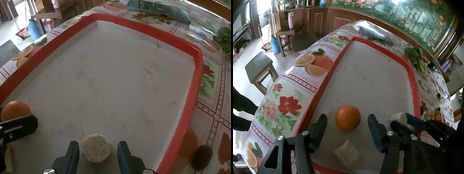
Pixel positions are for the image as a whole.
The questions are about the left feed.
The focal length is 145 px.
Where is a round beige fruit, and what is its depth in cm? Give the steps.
Location: (96, 148)
Edges: (85, 137), (105, 160)
Apparent span = √((105 - 85)² + (160 - 137)²) = 30 px
Actual span ≈ 2.4 cm
Distance from the camera = focal length × actual span / apparent span = 145 × 2.4 / 30 = 11.6 cm
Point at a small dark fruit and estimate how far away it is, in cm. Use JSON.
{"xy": [202, 155], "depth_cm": 10.7}
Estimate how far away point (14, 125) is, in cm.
10.9
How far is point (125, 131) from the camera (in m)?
0.141
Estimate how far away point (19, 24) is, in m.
2.169
